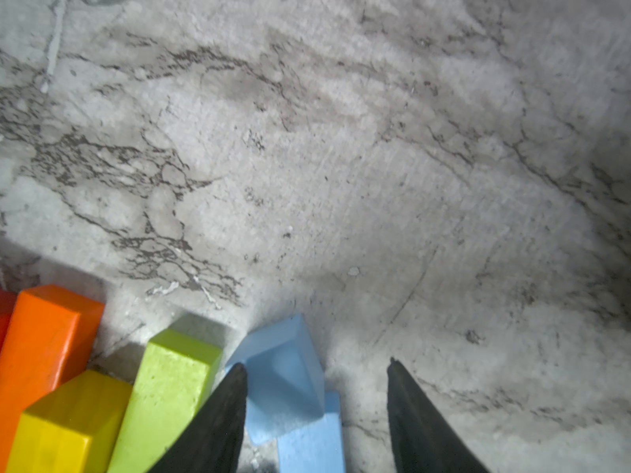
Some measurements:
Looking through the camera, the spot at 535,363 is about 0.124 m away.
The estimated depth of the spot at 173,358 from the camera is 0.115 m.
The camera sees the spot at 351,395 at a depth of 0.128 m.
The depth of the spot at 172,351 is 0.116 m.
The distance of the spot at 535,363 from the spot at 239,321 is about 0.141 m.
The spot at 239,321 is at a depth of 0.129 m.
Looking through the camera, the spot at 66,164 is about 0.130 m away.
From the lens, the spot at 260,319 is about 0.129 m away.
